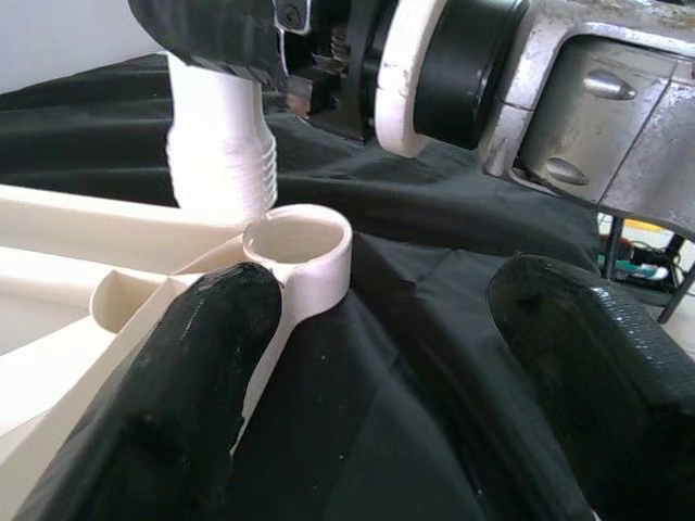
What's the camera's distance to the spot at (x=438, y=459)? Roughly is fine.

Estimated at 21 centimeters.

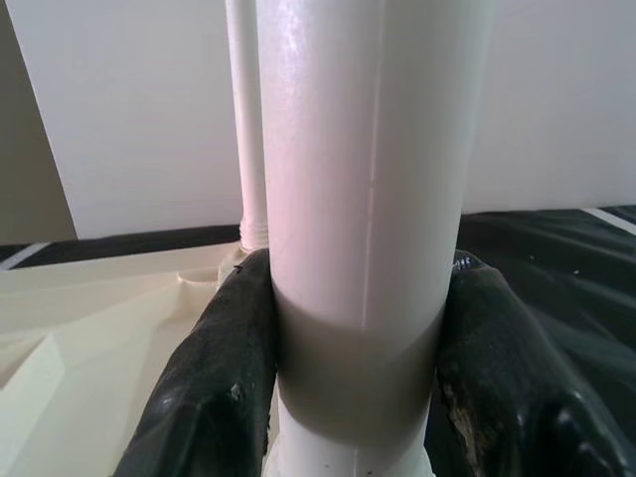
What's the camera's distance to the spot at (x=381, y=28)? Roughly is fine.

Estimated at 5 centimeters.

